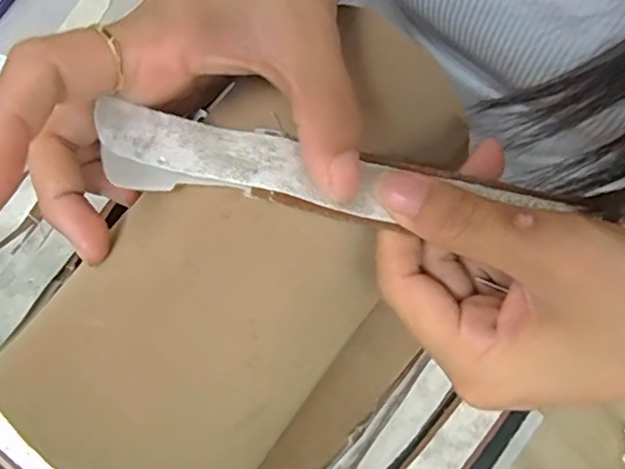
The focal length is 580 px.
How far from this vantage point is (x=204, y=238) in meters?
0.185

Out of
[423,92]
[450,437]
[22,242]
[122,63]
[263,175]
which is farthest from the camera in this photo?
[450,437]

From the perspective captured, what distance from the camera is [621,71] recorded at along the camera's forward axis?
0.658 ft

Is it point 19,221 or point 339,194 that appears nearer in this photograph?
point 339,194

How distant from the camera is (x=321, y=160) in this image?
0.181 metres

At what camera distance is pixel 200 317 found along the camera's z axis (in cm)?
18.2

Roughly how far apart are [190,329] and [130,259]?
31mm

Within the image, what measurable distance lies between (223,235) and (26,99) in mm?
70

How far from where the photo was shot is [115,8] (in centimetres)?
39.0

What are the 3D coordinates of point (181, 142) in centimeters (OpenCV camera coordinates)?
(-4.2, -2.9, 18.5)

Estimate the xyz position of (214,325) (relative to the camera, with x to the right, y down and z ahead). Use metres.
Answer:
(-0.031, 0.029, 0.182)

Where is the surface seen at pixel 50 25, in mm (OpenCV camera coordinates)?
(-176, -141, 379)

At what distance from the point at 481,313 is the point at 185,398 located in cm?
9.5

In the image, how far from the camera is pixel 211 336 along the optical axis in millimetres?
182

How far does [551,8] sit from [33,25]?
324 millimetres

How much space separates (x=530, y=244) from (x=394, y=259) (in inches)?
1.66

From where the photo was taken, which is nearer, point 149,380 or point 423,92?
point 149,380

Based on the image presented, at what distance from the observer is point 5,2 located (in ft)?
1.232

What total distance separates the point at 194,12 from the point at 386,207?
0.085 meters

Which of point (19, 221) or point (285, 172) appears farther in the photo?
point (19, 221)

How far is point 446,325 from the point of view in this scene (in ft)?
0.602

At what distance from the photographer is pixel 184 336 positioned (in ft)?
0.591

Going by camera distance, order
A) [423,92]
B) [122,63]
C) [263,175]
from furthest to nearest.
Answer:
[423,92]
[263,175]
[122,63]
